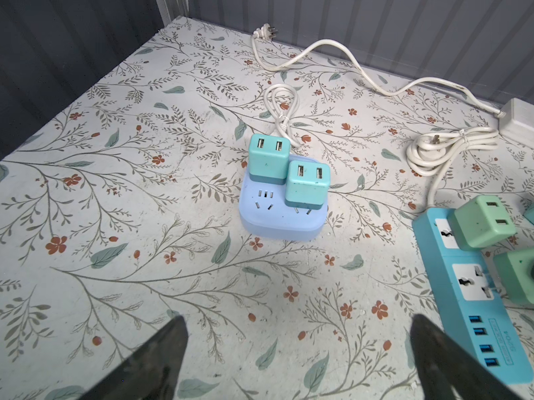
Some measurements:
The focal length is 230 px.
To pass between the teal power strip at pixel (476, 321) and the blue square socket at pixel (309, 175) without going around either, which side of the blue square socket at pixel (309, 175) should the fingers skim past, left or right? Right
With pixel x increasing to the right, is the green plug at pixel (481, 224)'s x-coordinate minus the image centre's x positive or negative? Positive
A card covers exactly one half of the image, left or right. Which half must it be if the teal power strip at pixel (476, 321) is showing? Left
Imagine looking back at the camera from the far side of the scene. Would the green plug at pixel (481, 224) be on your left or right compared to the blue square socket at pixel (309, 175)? Left
